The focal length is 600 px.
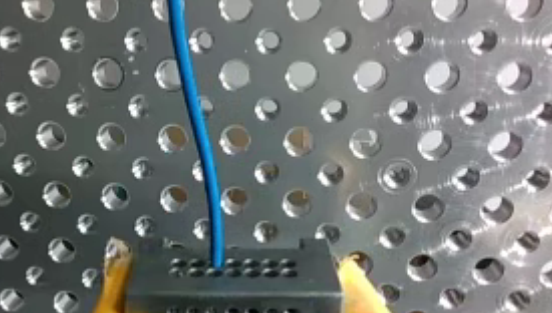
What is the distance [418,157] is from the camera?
18.9 centimetres

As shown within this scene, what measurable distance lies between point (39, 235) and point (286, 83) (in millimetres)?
98

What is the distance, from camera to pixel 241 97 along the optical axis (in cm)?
18.7

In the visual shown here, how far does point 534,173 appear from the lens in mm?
191

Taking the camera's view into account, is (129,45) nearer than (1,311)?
Yes

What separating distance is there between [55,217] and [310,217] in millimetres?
86

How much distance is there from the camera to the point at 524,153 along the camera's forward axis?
188 millimetres

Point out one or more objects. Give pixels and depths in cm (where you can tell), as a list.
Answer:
- blue cable [197,131]
- connector [233,283]: 12.6 cm

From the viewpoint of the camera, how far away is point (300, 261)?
0.441 ft

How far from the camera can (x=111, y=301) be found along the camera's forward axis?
0.13 meters

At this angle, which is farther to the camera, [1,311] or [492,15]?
[1,311]

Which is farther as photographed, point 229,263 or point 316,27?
point 316,27

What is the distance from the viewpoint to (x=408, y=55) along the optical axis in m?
0.18

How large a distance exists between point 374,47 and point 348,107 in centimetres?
1.9

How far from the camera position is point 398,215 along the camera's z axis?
19.4 cm

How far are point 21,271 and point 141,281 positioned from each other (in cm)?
9.9

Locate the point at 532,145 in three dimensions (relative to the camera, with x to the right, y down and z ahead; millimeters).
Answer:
(75, -3, 187)

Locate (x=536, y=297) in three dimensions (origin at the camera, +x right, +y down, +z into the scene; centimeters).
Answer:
(8.3, 4.5, 19.9)
